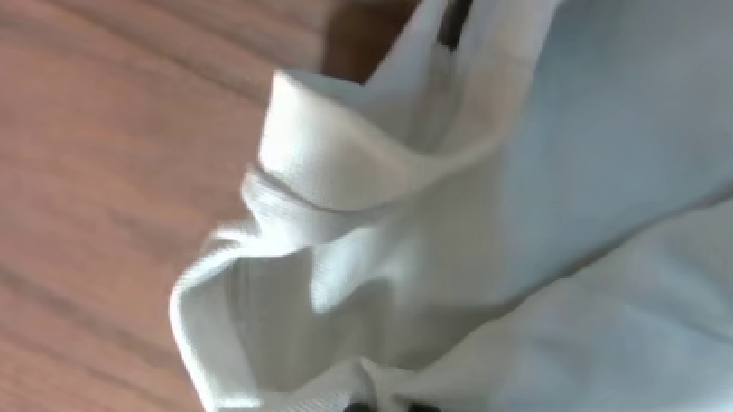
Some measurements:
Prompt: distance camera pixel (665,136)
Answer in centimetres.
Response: The camera is 8.5cm from pixel (665,136).

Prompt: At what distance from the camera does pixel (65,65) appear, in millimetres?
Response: Pixel (65,65) sits about 117mm away.

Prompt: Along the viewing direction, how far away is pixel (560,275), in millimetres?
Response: Maybe 97mm.

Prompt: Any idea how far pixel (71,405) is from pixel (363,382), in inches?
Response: roughly 4.2in

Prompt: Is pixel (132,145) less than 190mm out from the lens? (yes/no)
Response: Yes

